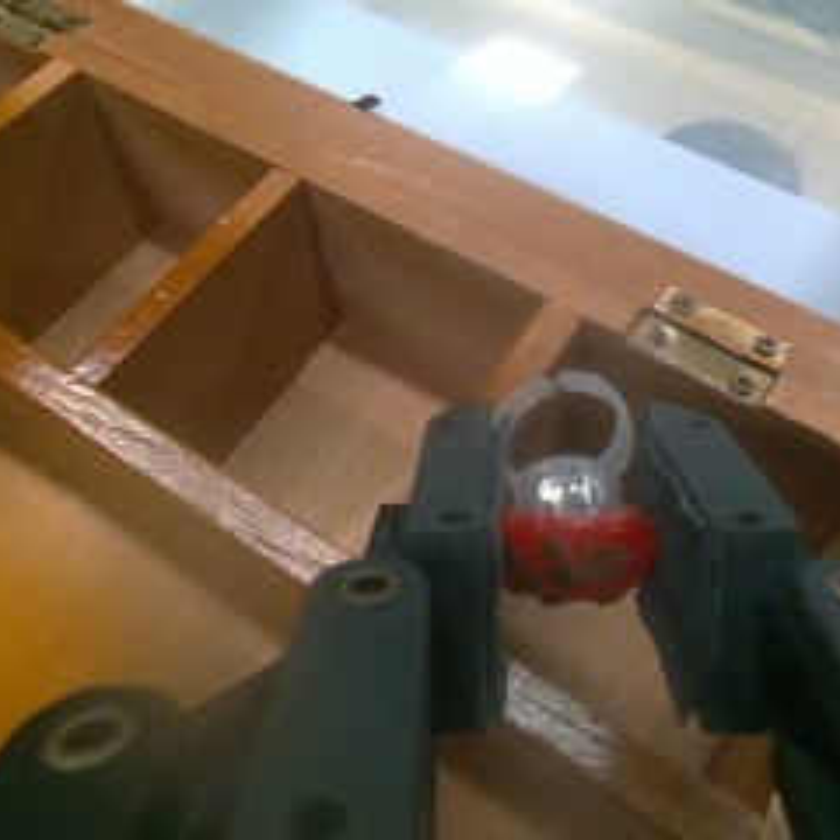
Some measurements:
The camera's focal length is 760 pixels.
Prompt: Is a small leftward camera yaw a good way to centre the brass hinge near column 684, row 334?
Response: No

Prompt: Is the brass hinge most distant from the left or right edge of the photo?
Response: Left

